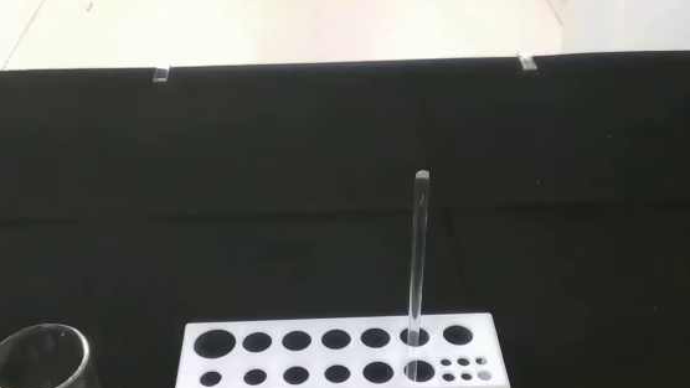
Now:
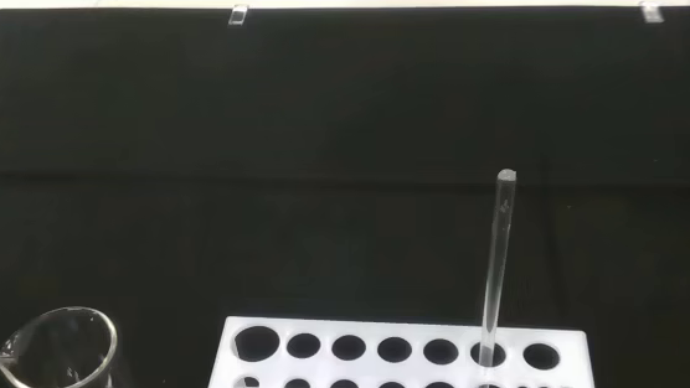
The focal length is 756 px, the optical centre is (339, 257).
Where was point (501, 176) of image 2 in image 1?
[418, 175]
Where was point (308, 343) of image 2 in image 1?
[261, 340]
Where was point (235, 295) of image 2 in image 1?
[184, 316]
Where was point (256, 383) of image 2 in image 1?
[219, 376]
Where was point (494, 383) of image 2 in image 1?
[421, 359]
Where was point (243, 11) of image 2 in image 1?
[166, 69]
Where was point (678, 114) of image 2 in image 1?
[554, 144]
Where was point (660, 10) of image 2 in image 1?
[534, 59]
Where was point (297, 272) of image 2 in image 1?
[239, 292]
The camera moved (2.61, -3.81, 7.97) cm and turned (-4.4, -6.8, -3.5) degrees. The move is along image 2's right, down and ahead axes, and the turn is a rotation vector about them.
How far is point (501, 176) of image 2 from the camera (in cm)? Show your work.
In image 1: (418, 175)
Lens distortion: small
Without the rotation = (418, 175) rotated by (4.4, 6.8, 3.5) degrees = (519, 121)
Disparity in y = 121 - 176 = -55 px
Pixels from centre = 121 - 257 = -136 px
Depth = (focal length * move down - pixels from centre * move ahead) / disparity = (756 * (-3.81) - (-136) * 7.97) / (-55) = (-2880.36 - (-1083.92)) / (-55) = -1796.44 / (-55) = 32.7 cm
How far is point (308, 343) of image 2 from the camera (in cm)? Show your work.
In image 1: (261, 340)
Lens distortion: small
Without the rotation = (261, 340) rotated by (4.4, 6.8, 3.5) degrees = (348, 279)
Disparity in y = 279 - 343 = -64 px
Pixels from centre = 279 - 257 = 22 px
Depth = (focal length * move down - pixels from centre * move ahead) / disparity = (756 * (-3.81) - 22 * 7.97) / (-64) = (-2880.36 - 175.34) / (-64) = -3055.7 / (-64) = 47.7 cm
